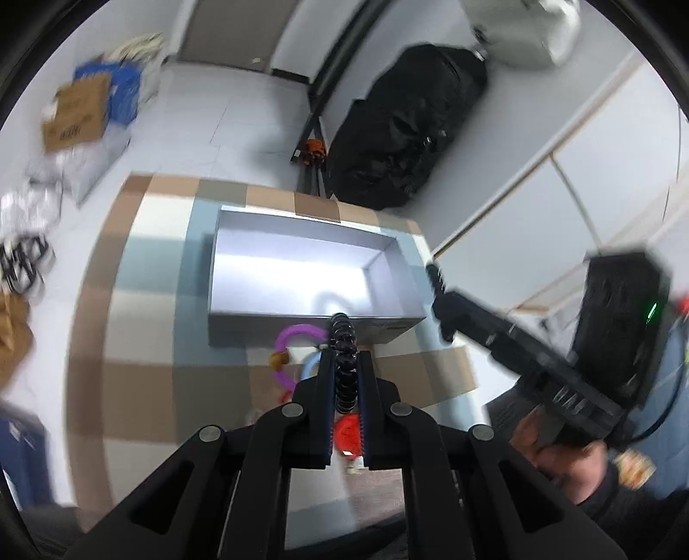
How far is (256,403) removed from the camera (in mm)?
192

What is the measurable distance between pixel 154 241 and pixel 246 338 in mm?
144

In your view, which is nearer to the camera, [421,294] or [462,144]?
[421,294]

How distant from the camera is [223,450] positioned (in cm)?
5.9

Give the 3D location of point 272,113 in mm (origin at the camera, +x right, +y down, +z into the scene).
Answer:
(-419, -1063, 1264)

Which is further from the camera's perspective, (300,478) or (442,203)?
(442,203)

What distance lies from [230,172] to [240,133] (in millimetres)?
341

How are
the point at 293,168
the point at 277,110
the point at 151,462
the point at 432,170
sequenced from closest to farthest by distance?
the point at 151,462 < the point at 432,170 < the point at 293,168 < the point at 277,110

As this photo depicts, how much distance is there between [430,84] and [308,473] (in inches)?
22.52

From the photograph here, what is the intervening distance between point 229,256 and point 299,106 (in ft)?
5.725

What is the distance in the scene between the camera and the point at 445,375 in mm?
294

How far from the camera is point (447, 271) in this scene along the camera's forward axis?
0.630 metres

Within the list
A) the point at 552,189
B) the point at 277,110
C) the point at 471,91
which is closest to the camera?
the point at 471,91

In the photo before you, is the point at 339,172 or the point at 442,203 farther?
the point at 339,172

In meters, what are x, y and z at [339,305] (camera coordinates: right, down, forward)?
(-0.005, 0.012, 0.276)

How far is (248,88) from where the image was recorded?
1340 millimetres

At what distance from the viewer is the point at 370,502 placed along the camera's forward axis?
18.1 cm

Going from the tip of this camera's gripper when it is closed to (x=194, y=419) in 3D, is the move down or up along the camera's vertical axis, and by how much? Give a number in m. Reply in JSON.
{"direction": "down", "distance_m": 0.060}

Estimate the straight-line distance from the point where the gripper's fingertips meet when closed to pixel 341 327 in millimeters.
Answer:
18

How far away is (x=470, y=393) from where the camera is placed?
297 mm

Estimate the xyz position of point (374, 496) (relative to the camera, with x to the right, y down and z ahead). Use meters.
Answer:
(0.028, 0.181, 0.186)

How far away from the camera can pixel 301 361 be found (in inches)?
9.02

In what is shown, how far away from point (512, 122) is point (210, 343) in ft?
1.827

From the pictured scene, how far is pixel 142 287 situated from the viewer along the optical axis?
18.7 centimetres

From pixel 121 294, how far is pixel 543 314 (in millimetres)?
1953

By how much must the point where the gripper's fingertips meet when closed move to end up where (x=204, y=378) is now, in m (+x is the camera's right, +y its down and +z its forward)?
(-0.110, 0.032, 0.052)

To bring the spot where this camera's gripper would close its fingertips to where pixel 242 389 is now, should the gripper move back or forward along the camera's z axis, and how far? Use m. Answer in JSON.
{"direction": "forward", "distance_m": 0.063}
